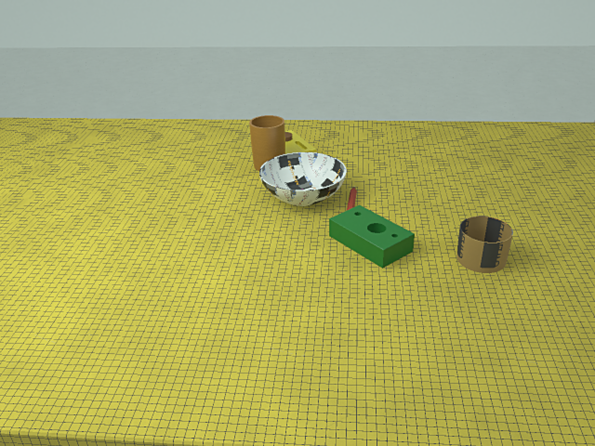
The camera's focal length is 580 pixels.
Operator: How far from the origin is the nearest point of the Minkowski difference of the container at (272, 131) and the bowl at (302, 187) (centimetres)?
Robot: 3
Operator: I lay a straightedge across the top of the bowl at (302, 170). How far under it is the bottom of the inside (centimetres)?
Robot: 4
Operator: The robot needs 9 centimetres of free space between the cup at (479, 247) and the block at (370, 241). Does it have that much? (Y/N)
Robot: N
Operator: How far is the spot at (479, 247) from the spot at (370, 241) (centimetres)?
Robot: 12
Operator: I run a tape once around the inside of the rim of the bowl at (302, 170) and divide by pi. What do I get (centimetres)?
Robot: 12
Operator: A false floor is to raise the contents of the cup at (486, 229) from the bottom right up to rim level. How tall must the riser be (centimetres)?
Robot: 4
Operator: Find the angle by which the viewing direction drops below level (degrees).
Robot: 31
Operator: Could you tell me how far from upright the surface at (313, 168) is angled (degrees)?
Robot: 38
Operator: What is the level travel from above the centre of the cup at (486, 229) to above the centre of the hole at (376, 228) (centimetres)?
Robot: 13
